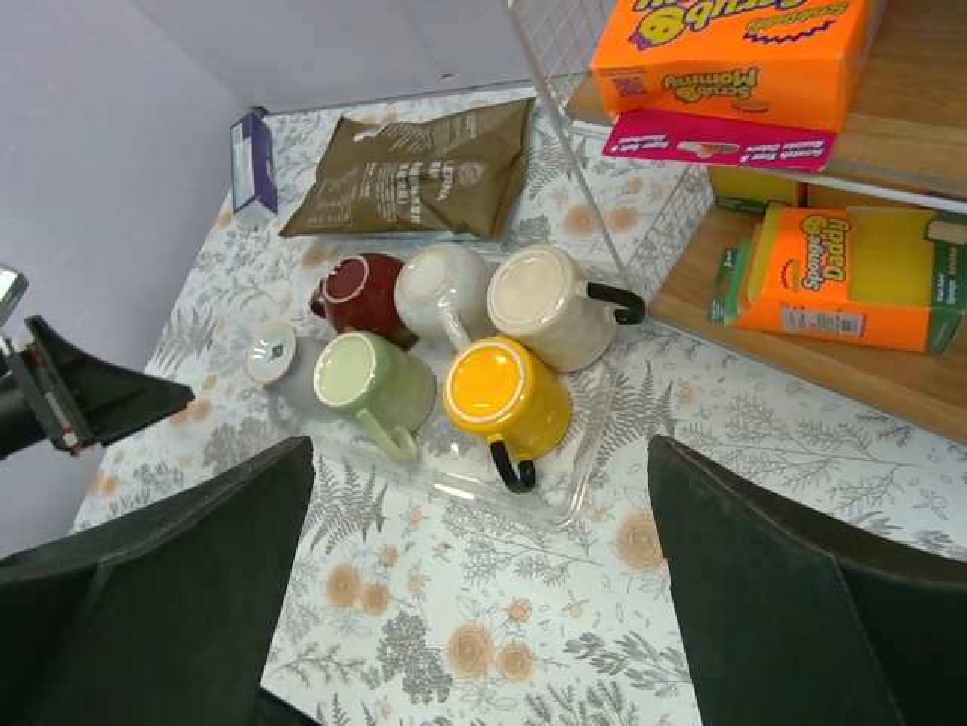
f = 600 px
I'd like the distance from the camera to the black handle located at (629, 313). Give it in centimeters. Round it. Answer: Roughly 50 centimeters from the viewpoint.
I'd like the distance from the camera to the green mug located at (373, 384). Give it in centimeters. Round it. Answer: Roughly 52 centimeters from the viewpoint.
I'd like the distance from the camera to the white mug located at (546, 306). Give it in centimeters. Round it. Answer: Roughly 47 centimeters from the viewpoint.
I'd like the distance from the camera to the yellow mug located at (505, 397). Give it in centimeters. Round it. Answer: Roughly 46 centimeters from the viewpoint.
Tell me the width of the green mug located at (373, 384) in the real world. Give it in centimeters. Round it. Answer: Just about 8 centimeters.
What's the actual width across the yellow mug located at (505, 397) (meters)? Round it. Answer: 0.11 meters or so.
